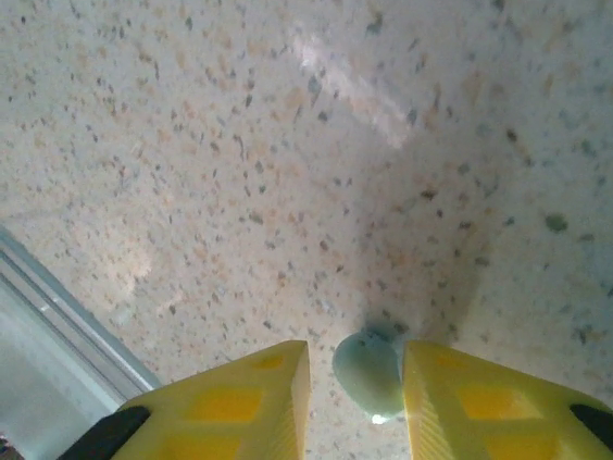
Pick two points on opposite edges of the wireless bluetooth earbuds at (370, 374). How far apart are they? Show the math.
True span ≈ 2.0 cm
Opposite edges: (351, 335), (392, 417)
Span in pixels = sqrt((392 - 351)^2 + (417 - 335)^2) = 92 px
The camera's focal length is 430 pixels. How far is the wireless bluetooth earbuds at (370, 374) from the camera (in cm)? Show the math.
Depth = focal length * true span / span in pixels = 430 * 2.0 / 92 = 9.3 cm
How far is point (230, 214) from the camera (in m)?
0.115
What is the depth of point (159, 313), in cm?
16.5
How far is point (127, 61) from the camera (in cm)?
10.7
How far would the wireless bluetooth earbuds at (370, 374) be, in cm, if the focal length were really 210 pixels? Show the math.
Depth = focal length * true span / span in pixels = 210 * 2.0 / 92 = 4.6 cm
